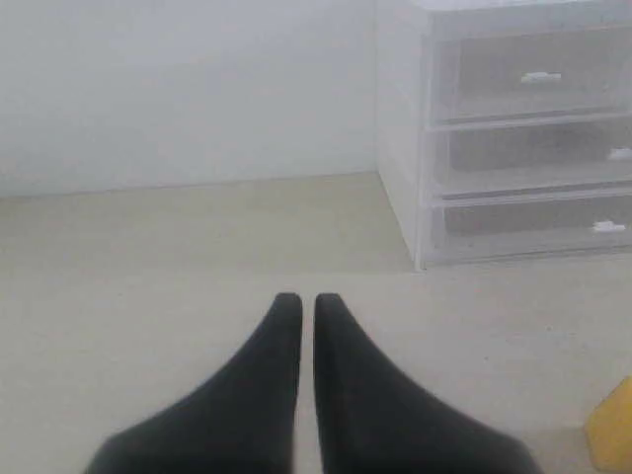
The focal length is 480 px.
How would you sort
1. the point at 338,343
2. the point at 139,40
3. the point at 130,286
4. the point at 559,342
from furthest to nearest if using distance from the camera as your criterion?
the point at 139,40 → the point at 130,286 → the point at 559,342 → the point at 338,343

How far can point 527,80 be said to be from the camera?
1.352ft

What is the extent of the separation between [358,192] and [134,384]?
37.0cm

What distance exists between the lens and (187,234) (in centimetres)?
58.8

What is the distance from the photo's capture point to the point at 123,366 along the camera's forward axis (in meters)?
0.410

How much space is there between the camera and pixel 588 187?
460 millimetres

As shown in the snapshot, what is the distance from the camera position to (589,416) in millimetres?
341

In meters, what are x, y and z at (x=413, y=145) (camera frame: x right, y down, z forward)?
(0.093, -0.065, 0.457)

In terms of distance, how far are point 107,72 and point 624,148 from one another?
0.576 m

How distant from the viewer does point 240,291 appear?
0.486 meters

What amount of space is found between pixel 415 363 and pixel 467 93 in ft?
0.754

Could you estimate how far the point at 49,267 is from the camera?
549 mm

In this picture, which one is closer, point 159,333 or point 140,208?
point 159,333

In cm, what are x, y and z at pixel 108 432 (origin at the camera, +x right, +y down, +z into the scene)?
(-15.0, 15.8, 35.7)

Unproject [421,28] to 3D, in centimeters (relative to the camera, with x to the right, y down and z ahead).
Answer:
(8.7, -15.2, 39.7)

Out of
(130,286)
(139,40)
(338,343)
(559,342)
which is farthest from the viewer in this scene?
(139,40)

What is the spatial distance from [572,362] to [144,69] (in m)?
0.557

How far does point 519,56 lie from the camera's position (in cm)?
40.1

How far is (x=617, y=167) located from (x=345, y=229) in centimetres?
27.8

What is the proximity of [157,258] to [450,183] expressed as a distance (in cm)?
32.7

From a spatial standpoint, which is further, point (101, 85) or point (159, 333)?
point (101, 85)

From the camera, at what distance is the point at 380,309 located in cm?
44.9
